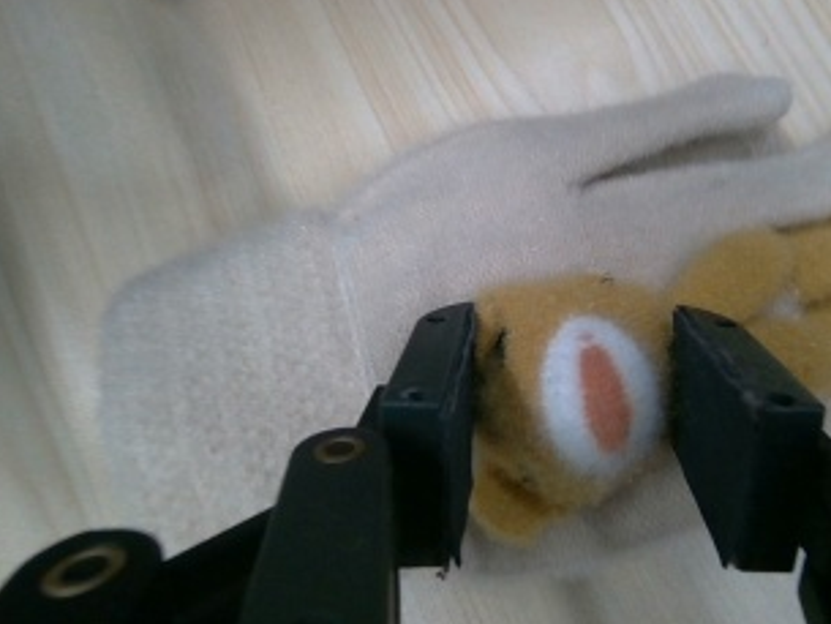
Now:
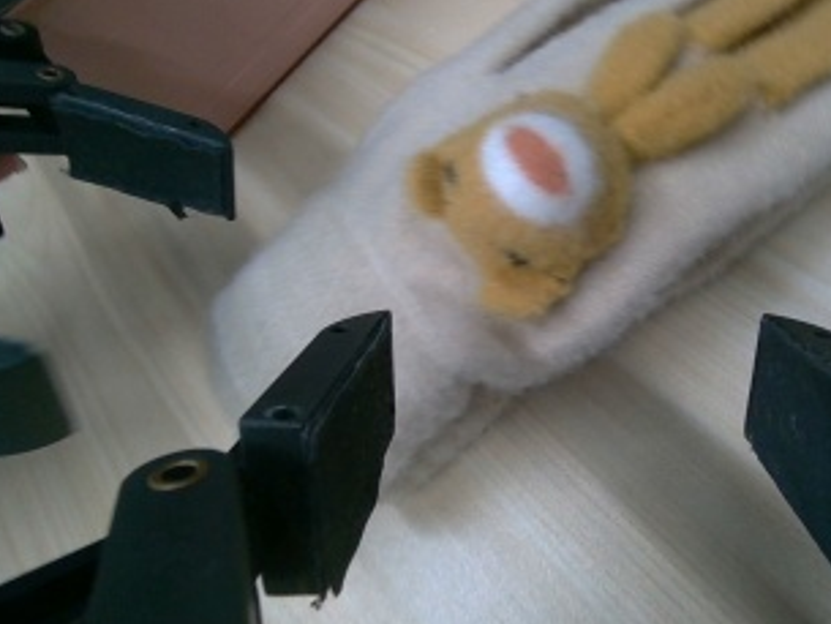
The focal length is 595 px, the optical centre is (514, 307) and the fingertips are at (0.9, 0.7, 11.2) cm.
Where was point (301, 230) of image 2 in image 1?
[274, 258]
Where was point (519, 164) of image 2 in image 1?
[583, 401]
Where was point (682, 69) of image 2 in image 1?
[770, 317]
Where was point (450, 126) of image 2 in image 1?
[510, 250]
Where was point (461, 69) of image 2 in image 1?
[541, 158]
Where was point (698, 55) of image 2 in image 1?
[790, 304]
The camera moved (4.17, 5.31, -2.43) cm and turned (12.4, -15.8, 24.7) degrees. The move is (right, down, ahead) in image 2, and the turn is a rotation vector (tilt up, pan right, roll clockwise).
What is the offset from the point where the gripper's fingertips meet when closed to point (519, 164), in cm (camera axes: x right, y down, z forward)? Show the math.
Match in image 1: (583, 401)
Lens distortion: small
Without the rotation = (583, 401) rotated by (-12.4, 15.8, -24.7) degrees = (833, 468)
Parallax in x = 833 - 519 = 314 px
Pixels from centre = 833 - 514 = 319 px
Depth = (focal length * move right - pixels from centre * move ahead) / parallax = (595 * 4.17 - 319 * (-2.43)) / 314 = (2481.15 - (-775.17)) / 314 = 3256.32 / 314 = 10.4 cm
Right of the camera = (x - centre x) * depth / focal length = (519 - 514) * 10.4 / 595 = 0.1 cm
Down from the camera = (y - centre y) * depth / focal length = (164 - 307) * 10.4 / 595 = -2.5 cm
From the fingertips = (right, down, depth) - fingertips = (0.1, -2.5, 10.4) - (0.9, 0.7, 11.2) = (-0.8, -3.2, -0.8) cm
Between the fingers? no
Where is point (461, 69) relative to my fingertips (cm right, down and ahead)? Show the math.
Match in image 1: (541, 158)
Lens distortion: small
Without the rotation = (541, 158) rotated by (-12.4, 15.8, -24.7) degrees = (664, 251)
Parallax in x = 664 - 461 = 203 px
Pixels from centre = 664 - 514 = 150 px
Depth = (focal length * move right - pixels from centre * move ahead) / parallax = (595 * 4.17 - 150 * (-2.43)) / 203 = (2481.15 - (-364.5)) / 203 = 2845.65 / 203 = 14.0 cm
Right of the camera = (x - centre x) * depth / focal length = (461 - 514) * 14.0 / 595 = -1.2 cm
Down from the camera = (y - centre y) * depth / focal length = (69 - 307) * 14.0 / 595 = -5.6 cm
From the fingertips = (right, down, depth) - fingertips = (-1.2, -5.6, 14.0) - (0.9, 0.7, 11.2) = (-2.1, -6.3, 2.8) cm
Between the fingers? no
